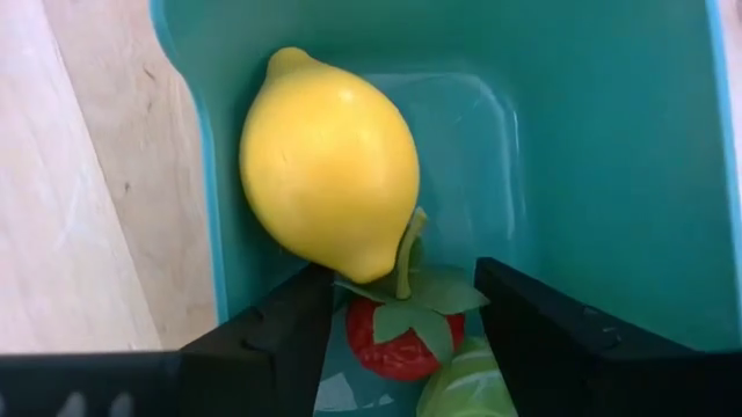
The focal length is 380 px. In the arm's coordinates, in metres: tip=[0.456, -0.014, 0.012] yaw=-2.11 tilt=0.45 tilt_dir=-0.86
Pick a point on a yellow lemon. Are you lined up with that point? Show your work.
Yellow lemon: at (328, 152)
Going straight down, the gripper lands at: (408, 277)
Gap right in the picture ≈ -0.025 m
Gap up in the picture ≈ 0.030 m
Picture right, in the arm's axes = (cos(yaw), sin(yaw)) = (cos(-2.11), sin(-2.11)) = (-0.513, -0.858)
Picture up, in the arm's axes = (-sin(yaw), cos(yaw)) = (0.858, -0.513)
Move = gap right × picture right + gap up × picture up = -0.025 × (-0.513, -0.858) + 0.030 × (0.858, -0.513) = (0.039, 0.006) m
Target = tip + move = (0.456, -0.014) + (0.039, 0.006) = (0.495, -0.008) m
Distance to move = √(0.039² + 0.006²) = 0.039 m
Lined up (within 0.02 m)? 0.039 ≥ 0.02, so no
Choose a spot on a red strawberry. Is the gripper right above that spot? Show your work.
Red strawberry: at (400, 359)
Going straight down, the gripper lands at: (408, 277)
Gap right in the picture ≈ -0.004 m
Gap up in the picture ≈ -0.020 m
Picture right, in the arm's axes = (cos(yaw), sin(yaw)) = (cos(-2.11), sin(-2.11)) = (-0.513, -0.858)
Picture up, in the arm's axes = (-sin(yaw), cos(yaw)) = (0.858, -0.513)
Move = gap right × picture right + gap up × picture up = -0.004 × (-0.513, -0.858) + (-0.020) × (0.858, -0.513) = (-0.015, 0.014) m
Target = tip + move = (0.456, -0.014) + (-0.015, 0.014) = (0.441, 0.000) m
Distance to move = √((-0.015)² + 0.014²) = 0.021 m
Lined up (within 0.02 m)? 0.021 ≥ 0.02, so no
